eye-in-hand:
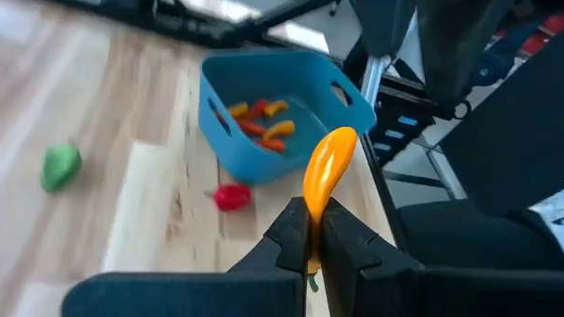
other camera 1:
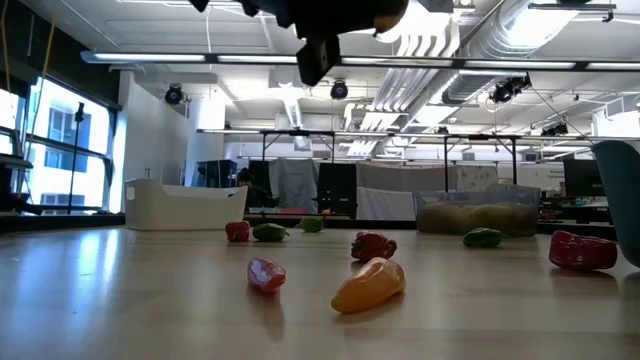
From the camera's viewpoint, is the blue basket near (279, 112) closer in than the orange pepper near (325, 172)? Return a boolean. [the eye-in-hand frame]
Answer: false
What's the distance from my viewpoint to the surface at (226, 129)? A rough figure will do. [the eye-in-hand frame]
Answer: Around 303 mm.
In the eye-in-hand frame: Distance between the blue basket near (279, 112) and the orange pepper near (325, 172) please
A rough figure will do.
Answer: Just about 338 mm.
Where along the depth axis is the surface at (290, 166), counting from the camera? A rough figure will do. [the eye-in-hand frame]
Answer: 325 mm, roughly.
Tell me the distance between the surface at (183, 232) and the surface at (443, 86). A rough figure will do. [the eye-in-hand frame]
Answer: Somewhere around 241 mm.
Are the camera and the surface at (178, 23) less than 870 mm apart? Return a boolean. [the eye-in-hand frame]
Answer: true
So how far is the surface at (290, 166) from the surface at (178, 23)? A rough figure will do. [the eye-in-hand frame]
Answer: I get 282 mm.
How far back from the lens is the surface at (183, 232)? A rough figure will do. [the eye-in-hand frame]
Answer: The depth is 277 mm.
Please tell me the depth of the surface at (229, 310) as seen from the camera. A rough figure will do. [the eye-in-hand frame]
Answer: Around 36 mm.
